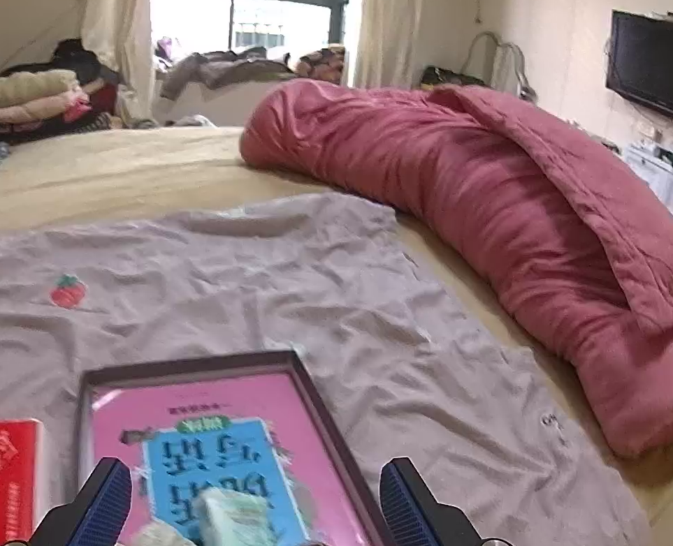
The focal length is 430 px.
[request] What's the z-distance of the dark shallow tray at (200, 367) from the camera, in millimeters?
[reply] 416 mm.
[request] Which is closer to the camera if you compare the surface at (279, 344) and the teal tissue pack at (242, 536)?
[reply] The teal tissue pack at (242, 536).
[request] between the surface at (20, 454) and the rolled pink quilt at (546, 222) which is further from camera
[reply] The rolled pink quilt at (546, 222).
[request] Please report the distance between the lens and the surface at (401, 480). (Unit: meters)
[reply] 0.101 m.
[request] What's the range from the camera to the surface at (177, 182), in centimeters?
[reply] 101.6 cm.
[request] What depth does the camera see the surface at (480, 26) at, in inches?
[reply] 116.5 in.
